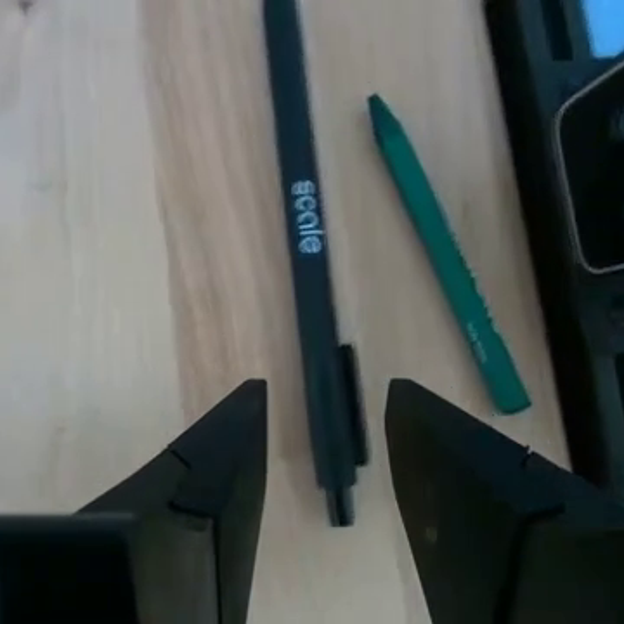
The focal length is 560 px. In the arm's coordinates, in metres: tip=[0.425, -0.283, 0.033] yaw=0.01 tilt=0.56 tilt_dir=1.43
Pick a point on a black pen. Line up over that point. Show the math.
Black pen: at (337, 432)
Where the gripper would land: (307, 419)
Error right in the image ≈ 0.006 m
Error up in the image ≈ -0.003 m
Image right, in the arm's axes = (cos(yaw), sin(yaw)) = (cos(0.01), sin(0.01)) = (1.000, 0.010)
Image up, in the arm's axes = (-sin(yaw), cos(yaw)) = (-0.010, 1.000)
Move = error right × image right + error up × image up = 0.006 × (1.000, 0.010) + (-0.003) × (-0.010, 1.000) = (0.006, -0.003) m
Goal = tip + move = (0.425, -0.283) + (0.006, -0.003) = (0.431, -0.286) m
Length of the move = √(0.006² + (-0.003)²) = 0.007 m
Lined up before moving (within 0.02 m)? 0.007 < 0.02, so yes
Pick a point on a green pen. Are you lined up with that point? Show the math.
Green pen: at (406, 172)
Where the gripper would land: (307, 419)
Error right in the image ≈ 0.026 m
Error up in the image ≈ 0.064 m
Image right, in the arm's axes = (cos(yaw), sin(yaw)) = (cos(0.01), sin(0.01)) = (1.000, 0.010)
Image up, in the arm's axes = (-sin(yaw), cos(yaw)) = (-0.010, 1.000)
Move = error right × image right + error up × image up = 0.026 × (1.000, 0.010) + 0.064 × (-0.010, 1.000) = (0.025, 0.064) m
Goal = tip + move = (0.425, -0.283) + (0.025, 0.064) = (0.450, -0.219) m
Length of the move = √(0.025² + 0.064²) = 0.069 m
Lined up (within 0.02 m)? 0.069 ≥ 0.02, so no
